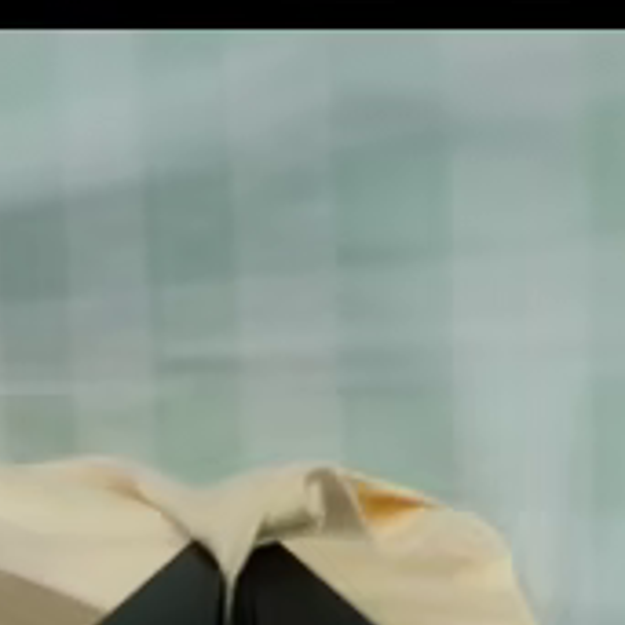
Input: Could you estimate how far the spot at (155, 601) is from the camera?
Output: 14.1 centimeters.
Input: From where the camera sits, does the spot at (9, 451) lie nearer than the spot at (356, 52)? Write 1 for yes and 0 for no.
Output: 0
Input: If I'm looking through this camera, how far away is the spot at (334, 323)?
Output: 28.8 centimeters.
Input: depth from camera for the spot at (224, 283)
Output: 30.5 centimeters.
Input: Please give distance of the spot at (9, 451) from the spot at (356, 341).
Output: 17.0 centimeters.
